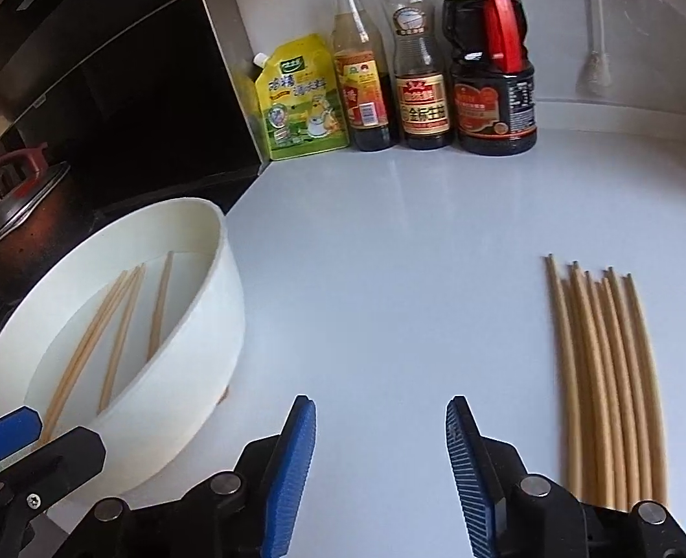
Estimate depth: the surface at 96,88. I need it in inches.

The depth is 21 in.

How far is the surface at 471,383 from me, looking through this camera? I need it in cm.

That's 22 cm.

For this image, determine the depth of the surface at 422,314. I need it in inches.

11 in, roughly.

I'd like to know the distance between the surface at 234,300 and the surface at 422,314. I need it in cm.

Best guess: 13 cm.

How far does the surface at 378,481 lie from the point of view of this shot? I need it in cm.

The surface at 378,481 sits about 19 cm away.

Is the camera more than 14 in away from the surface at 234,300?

no

